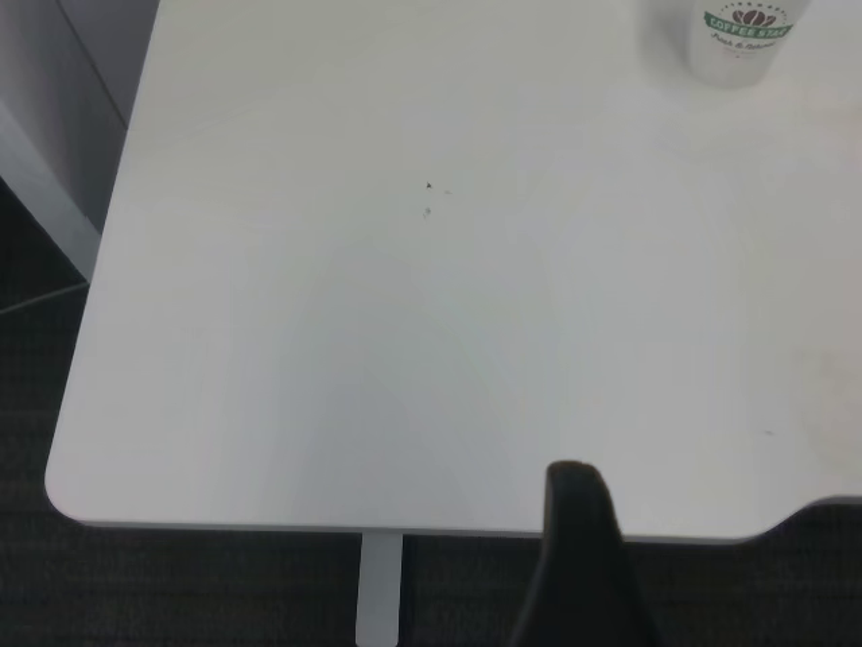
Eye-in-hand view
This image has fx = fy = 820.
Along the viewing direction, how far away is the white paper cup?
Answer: approximately 557 millimetres
